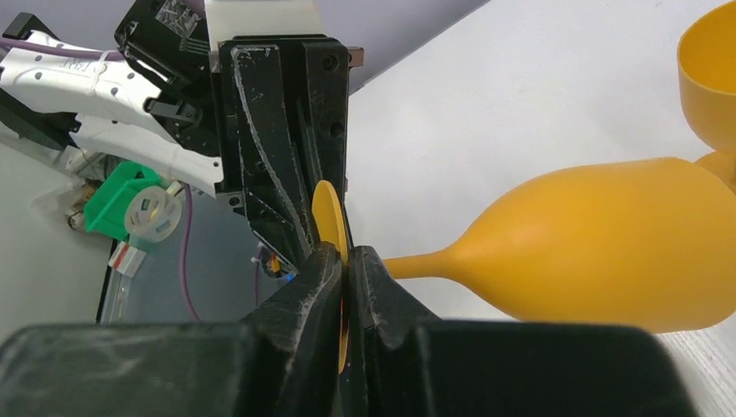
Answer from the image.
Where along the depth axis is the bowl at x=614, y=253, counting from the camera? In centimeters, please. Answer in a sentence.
I'd say 16.0 cm.
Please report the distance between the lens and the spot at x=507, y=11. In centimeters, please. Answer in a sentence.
The camera is 61.9 cm from the spot at x=507, y=11.
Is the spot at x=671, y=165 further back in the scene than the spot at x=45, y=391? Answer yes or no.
Yes
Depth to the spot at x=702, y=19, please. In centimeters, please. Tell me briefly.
27.3 cm or so.
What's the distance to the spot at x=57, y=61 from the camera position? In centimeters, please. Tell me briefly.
36.6 cm or so.
